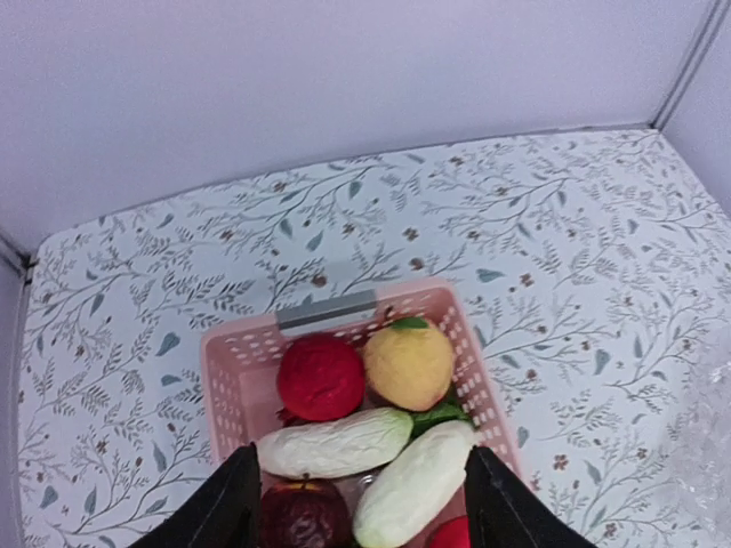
> What is the depth value of pixel (x=388, y=351)? Tell me briefly.
From the viewpoint of this photo, pixel (x=388, y=351) is 29.1 centimetres away.
> What is the depth value of pixel (x=138, y=296)? Tell me briefly.
From the viewpoint of this photo, pixel (x=138, y=296) is 39.2 centimetres away.
> What is the depth value of pixel (x=664, y=380)? Tell me briefly.
From the viewpoint of this photo, pixel (x=664, y=380) is 34.4 centimetres away.
> What is the depth value of pixel (x=447, y=474)? Tell me briefly.
From the viewpoint of this photo, pixel (x=447, y=474) is 26.0 centimetres away.
> What is the depth value of pixel (x=561, y=151)? Tell me briefly.
From the viewpoint of this photo, pixel (x=561, y=151) is 53.2 centimetres away.
> What is the depth value of pixel (x=674, y=115)? Tell me briefly.
From the viewpoint of this photo, pixel (x=674, y=115) is 58.5 centimetres away.
> Give the depth of pixel (x=332, y=428) relative to the camera. Tell me briefly.
Measured from the camera, pixel (x=332, y=428) is 28.3 centimetres away.
